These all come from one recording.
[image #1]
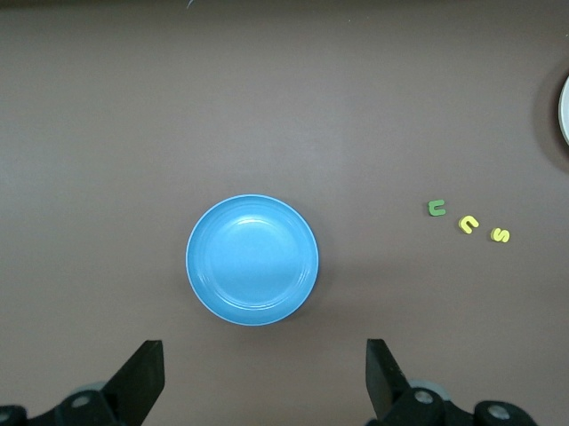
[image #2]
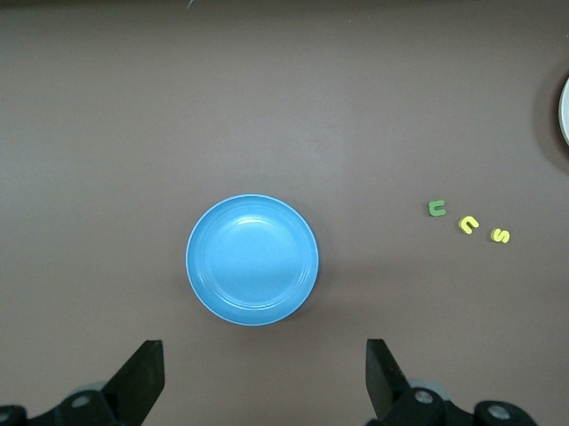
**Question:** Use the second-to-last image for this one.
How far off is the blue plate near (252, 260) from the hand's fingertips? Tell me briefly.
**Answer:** Around 36.8 cm to the blue plate near (252, 260).

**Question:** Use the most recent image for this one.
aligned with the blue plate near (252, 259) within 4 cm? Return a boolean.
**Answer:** false

